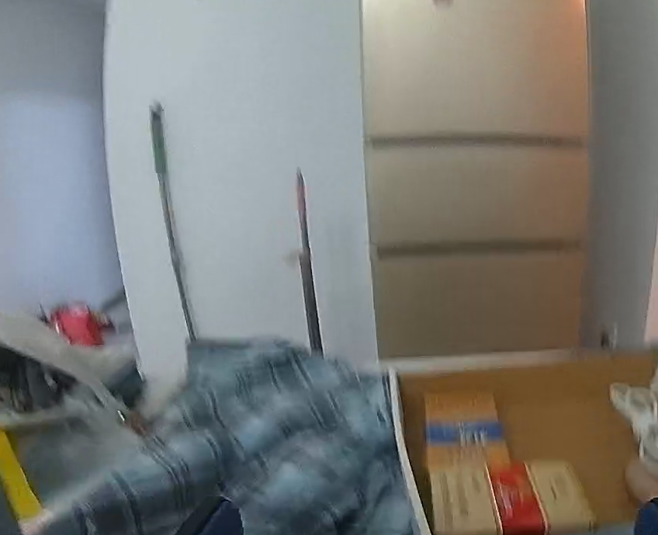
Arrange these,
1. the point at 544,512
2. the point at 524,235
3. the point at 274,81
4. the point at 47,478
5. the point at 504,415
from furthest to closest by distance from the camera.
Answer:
1. the point at 274,81
2. the point at 524,235
3. the point at 504,415
4. the point at 47,478
5. the point at 544,512

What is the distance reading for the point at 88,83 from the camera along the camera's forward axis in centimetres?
315.0

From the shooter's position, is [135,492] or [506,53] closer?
[135,492]

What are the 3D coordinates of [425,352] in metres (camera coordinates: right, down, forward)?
(0.236, 0.209, 1.140)

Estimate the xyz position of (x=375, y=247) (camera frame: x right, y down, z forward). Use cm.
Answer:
(10.6, -4.6, 109.5)

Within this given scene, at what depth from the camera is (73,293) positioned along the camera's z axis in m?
3.080

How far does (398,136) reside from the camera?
3.380 feet

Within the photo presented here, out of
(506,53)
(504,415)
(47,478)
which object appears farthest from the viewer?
(506,53)

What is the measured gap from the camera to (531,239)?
104.9 centimetres

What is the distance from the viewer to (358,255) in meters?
1.628

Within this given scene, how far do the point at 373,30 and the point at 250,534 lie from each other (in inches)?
40.08

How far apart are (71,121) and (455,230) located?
313.4cm

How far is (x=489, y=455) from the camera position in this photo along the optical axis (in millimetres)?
269

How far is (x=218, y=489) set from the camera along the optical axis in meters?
0.272

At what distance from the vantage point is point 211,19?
148.2 cm

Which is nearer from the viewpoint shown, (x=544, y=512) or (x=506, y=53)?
(x=544, y=512)

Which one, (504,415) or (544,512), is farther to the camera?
(504,415)

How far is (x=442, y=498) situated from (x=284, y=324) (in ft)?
4.915

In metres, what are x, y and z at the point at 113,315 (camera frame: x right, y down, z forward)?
(-1.682, 0.290, 3.423)

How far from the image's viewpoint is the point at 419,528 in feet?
0.621

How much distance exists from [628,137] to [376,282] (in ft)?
2.967

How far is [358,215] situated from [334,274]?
218mm

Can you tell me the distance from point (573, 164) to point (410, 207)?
0.402 metres
